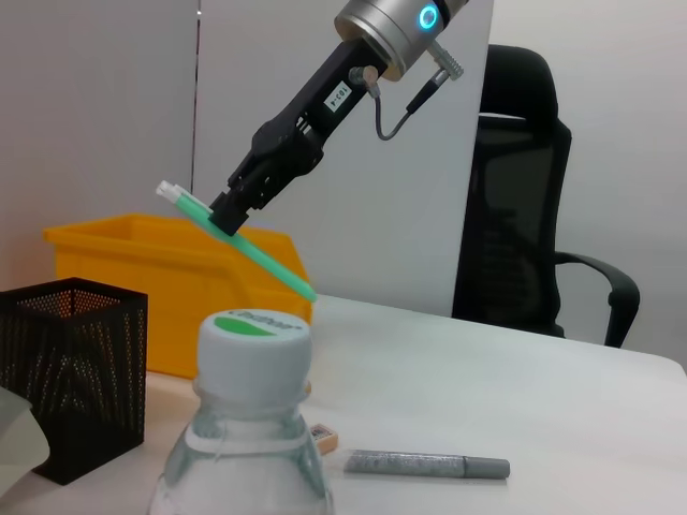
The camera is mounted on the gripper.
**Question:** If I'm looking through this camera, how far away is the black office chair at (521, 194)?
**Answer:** around 185.9 cm

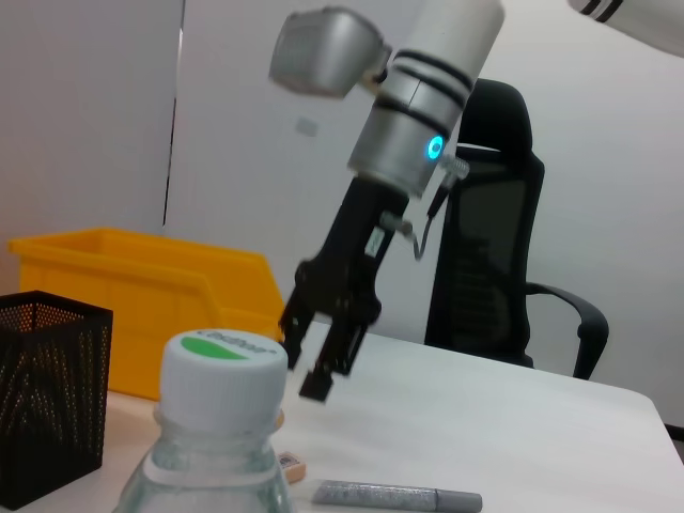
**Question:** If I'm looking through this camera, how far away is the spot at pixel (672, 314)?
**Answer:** around 242.2 cm

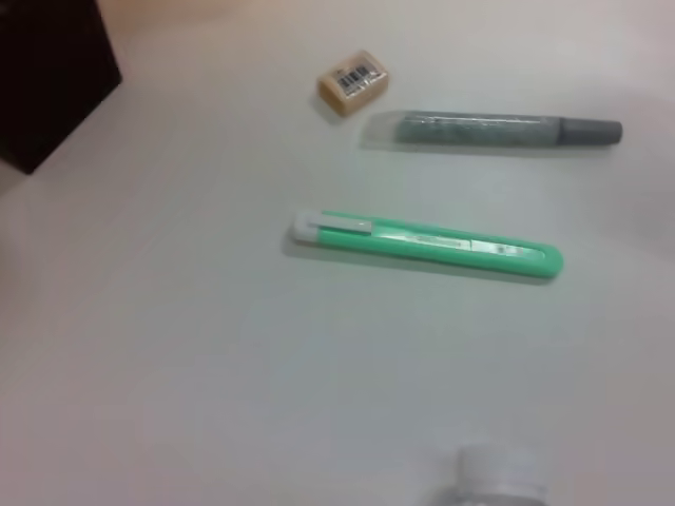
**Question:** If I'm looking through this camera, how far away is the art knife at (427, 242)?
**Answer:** around 29.5 cm

